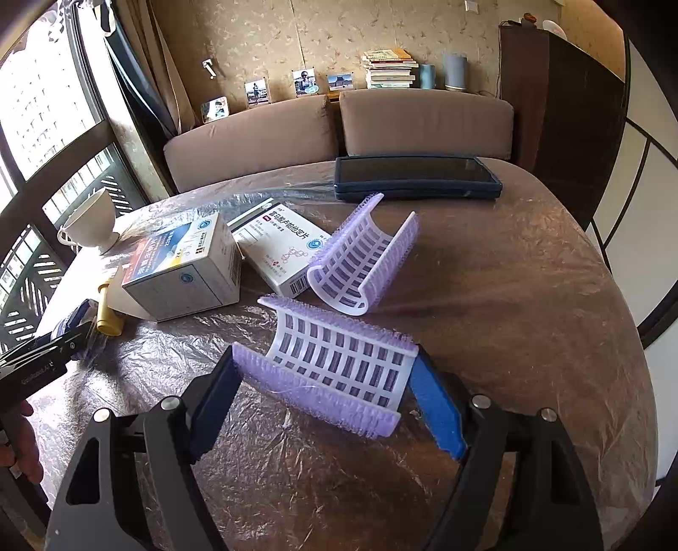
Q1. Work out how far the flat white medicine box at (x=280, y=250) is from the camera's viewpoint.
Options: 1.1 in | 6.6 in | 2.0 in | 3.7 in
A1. 6.6 in

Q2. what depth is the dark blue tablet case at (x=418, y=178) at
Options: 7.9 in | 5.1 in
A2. 7.9 in

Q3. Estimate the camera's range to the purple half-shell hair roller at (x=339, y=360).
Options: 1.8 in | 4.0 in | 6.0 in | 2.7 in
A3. 4.0 in

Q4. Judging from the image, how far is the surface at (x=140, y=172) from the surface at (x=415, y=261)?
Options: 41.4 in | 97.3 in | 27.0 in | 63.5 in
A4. 63.5 in

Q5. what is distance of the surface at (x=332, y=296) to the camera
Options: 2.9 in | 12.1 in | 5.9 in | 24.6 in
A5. 5.9 in

